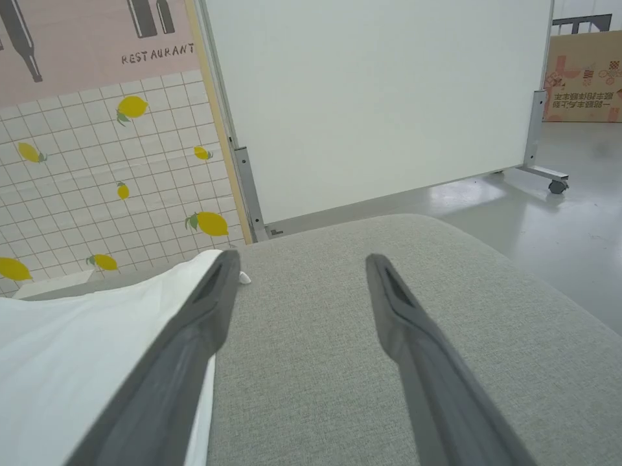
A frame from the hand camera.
Camera distance of point (285, 69)? 95.8 cm
How far into the scene is point (591, 428), counting from the camera? 20.5 cm
Which is closer to the camera if you compare point (227, 189) and point (424, 386)? point (424, 386)
I want to know how far point (361, 104) is from the camera. 106.7 cm
Of point (262, 62) and point (437, 271), which sits deeper in the scene? point (262, 62)
How far off is point (437, 271) from point (424, 386)? 32.4 cm
what is distance between point (285, 69) and point (227, 189) 41.2 cm
